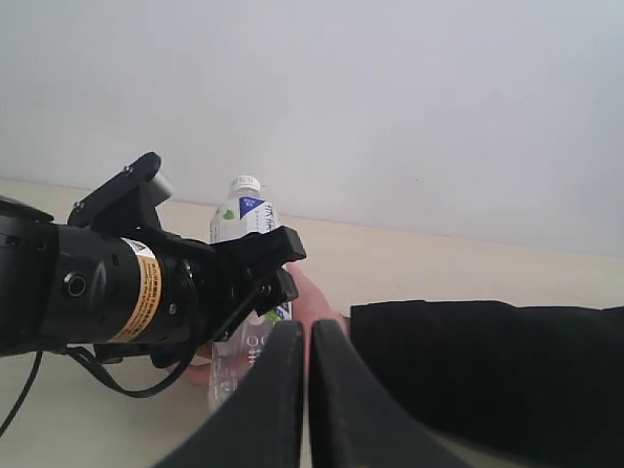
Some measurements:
distance camera to the sleeve at column 495, row 370 = 14 inches
est. distance the spot at pixel column 28, row 87 to the spot at pixel column 108, row 248 = 23 inches
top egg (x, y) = Not visible
